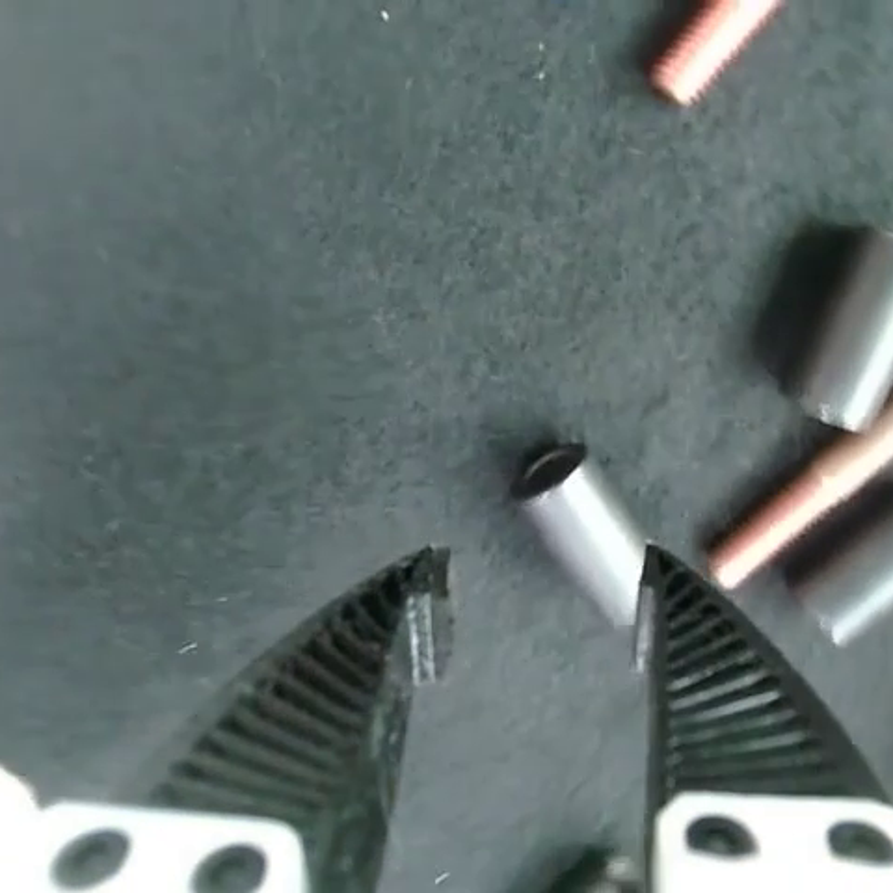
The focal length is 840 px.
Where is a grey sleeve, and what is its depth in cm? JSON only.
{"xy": [579, 531], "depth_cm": 16.6}
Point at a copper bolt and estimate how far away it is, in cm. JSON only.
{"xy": [867, 438], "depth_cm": 17.3}
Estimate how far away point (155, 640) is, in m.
0.175
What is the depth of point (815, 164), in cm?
16.5
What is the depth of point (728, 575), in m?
0.184
